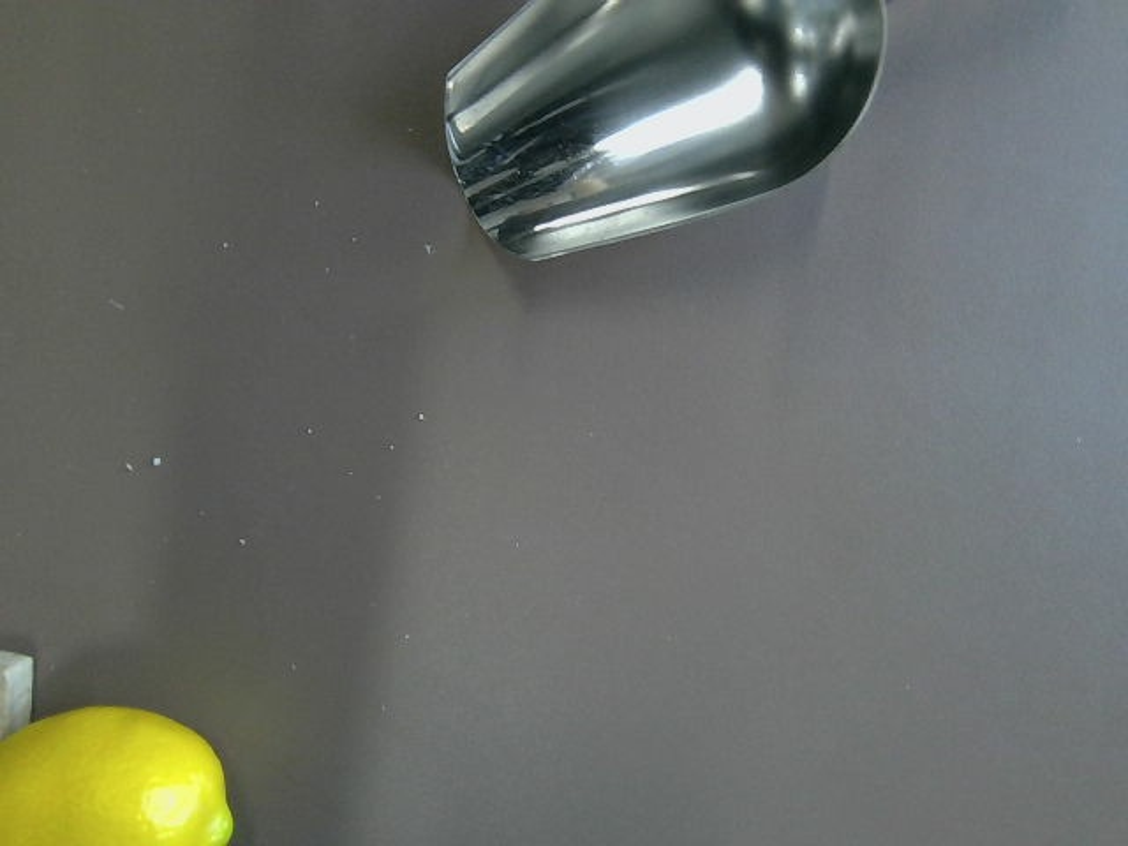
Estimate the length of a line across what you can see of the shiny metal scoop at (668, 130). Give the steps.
Actual size ≈ 13.5 cm
Opposite edges: (445, 130), (848, 130)
Size in the image = 848 - 445 = 403 px
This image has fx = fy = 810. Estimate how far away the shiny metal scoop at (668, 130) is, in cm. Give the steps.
Distance from the camera = focal length × actual size / size in the image = 810 × 13.5 / 403 = 27.1 cm
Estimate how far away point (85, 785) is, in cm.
27.3
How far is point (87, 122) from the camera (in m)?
0.299
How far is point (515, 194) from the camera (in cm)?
29.0
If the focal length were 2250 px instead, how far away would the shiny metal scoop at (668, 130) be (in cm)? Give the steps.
Distance from the camera = focal length × actual size / size in the image = 2250 × 13.5 / 403 = 75.4 cm
